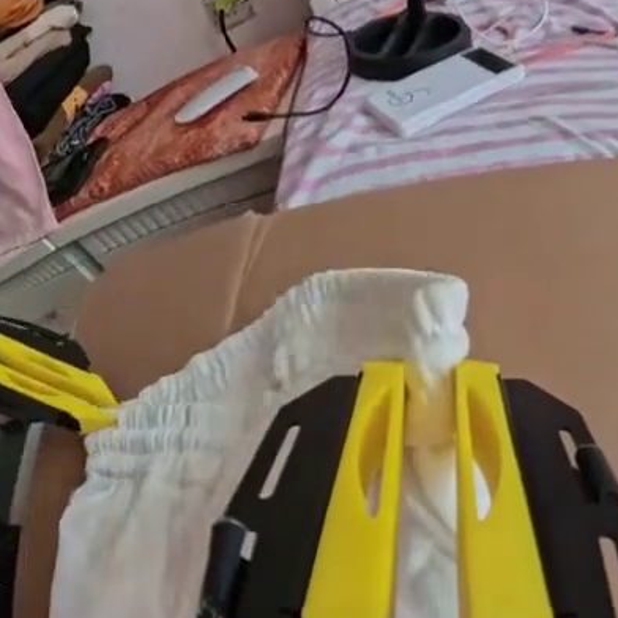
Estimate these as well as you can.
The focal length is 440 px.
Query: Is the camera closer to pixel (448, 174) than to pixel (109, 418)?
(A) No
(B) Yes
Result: A
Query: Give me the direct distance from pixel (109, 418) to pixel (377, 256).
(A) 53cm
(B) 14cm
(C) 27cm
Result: C
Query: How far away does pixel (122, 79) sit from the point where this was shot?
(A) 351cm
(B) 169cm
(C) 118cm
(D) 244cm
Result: C
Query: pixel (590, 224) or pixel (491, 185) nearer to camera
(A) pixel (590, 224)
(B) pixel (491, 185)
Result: A
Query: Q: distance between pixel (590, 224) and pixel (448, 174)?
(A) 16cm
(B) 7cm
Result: A
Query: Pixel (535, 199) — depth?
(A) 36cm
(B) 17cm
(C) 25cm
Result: A
